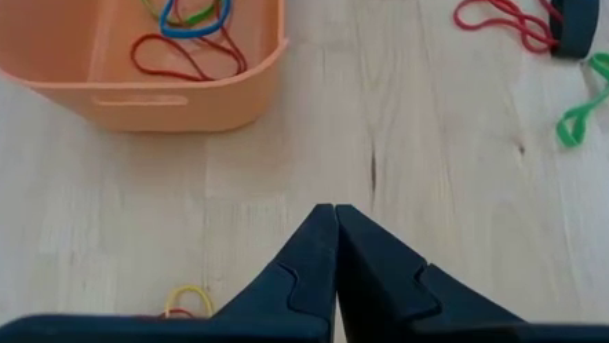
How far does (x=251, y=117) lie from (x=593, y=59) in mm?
217

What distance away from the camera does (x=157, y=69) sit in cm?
27.5

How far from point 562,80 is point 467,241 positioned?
0.123 meters

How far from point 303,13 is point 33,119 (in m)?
0.186

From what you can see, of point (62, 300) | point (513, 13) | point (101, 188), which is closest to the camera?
point (62, 300)

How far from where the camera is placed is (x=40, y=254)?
0.789 ft

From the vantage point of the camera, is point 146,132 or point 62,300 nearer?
point 62,300

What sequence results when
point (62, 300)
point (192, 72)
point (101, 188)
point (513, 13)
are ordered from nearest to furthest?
point (62, 300)
point (101, 188)
point (192, 72)
point (513, 13)

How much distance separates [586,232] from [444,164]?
8.2 centimetres

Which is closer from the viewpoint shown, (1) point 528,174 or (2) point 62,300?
(2) point 62,300

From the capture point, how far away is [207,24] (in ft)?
0.939

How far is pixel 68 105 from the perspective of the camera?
0.216 metres

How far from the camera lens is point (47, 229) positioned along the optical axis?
245 millimetres

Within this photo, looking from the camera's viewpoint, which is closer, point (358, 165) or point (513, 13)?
point (358, 165)

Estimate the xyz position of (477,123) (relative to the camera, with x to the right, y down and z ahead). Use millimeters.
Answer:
(103, -29, 270)

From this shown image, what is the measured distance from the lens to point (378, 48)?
11.27 inches

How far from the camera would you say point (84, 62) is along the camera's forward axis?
269mm

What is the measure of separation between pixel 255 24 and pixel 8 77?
5.89 inches

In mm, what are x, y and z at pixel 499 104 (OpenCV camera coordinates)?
(118, -41, 275)

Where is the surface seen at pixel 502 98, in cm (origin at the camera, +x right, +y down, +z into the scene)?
(12.0, -4.5, 27.6)

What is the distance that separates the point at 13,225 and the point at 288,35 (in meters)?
0.202

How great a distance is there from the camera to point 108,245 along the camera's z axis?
243mm

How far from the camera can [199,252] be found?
243 millimetres
